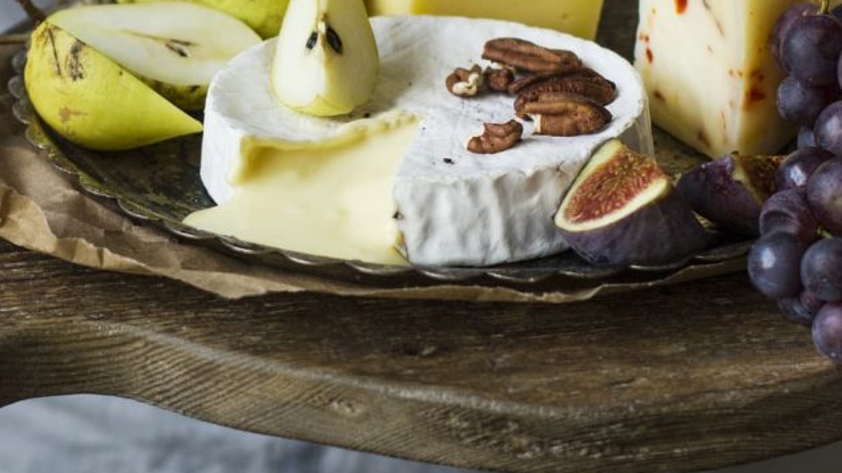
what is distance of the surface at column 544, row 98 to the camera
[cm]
~70.0 centimeters

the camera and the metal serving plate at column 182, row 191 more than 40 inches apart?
nope

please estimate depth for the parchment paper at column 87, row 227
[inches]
~26.0 inches

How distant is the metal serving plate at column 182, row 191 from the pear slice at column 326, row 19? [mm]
~66 millimeters

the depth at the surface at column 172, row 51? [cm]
~75.6 centimeters

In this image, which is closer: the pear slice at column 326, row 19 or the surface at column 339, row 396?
the surface at column 339, row 396

